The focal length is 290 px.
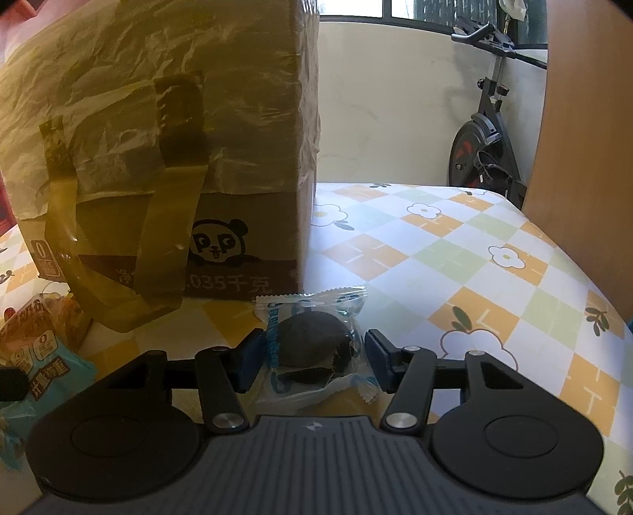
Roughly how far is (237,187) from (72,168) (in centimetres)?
12.8

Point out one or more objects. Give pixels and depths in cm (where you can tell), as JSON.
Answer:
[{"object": "exercise bike", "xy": [483, 135], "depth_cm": 99.5}, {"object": "checked flower cloth", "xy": [475, 269], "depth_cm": 23.5}, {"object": "wooden board", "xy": [586, 159]}, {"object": "dark cookie", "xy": [313, 341], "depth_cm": 13.0}]

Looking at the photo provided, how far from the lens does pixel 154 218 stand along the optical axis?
139 mm

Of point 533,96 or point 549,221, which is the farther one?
point 533,96

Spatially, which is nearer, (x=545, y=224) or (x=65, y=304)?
(x=65, y=304)

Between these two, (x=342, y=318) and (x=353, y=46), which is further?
(x=353, y=46)

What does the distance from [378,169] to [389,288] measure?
148.2cm

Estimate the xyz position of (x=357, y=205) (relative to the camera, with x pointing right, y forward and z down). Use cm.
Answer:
(5.2, 34.6, -6.8)

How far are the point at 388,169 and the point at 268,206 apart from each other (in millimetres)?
1544

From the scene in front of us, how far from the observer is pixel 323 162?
1.571m

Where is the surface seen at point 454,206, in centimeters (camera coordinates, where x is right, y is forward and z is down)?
(18.3, 35.0, -7.3)

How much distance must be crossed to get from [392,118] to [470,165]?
52.7cm

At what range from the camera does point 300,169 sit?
0.155 meters

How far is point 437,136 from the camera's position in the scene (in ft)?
4.649

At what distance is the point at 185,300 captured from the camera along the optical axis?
0.687 feet

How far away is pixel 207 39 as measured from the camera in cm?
10.8

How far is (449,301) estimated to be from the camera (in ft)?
0.671

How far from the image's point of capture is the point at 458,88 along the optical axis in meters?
1.244
